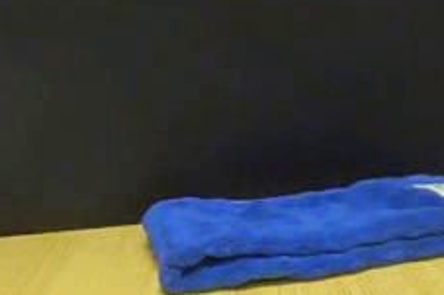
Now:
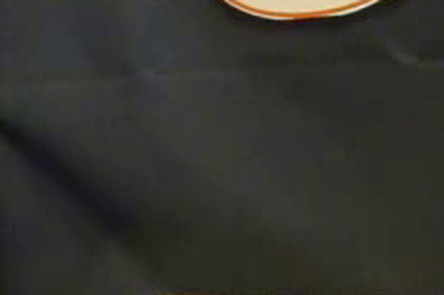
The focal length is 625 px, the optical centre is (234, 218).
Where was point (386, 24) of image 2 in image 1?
out of view
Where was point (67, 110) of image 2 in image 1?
out of view
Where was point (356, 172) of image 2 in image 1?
[17, 91]
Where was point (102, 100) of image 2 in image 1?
out of view
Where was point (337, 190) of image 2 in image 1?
out of view
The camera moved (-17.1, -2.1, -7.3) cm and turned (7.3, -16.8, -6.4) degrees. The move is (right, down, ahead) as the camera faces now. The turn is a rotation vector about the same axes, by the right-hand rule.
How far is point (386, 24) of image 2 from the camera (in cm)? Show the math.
Same point in image 1: out of view, so can't triangulate
Depth by eye ~ 69.6 cm
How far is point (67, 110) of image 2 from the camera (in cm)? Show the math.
Same point in image 1: out of view, so can't triangulate
Depth by eye ~ 84.3 cm
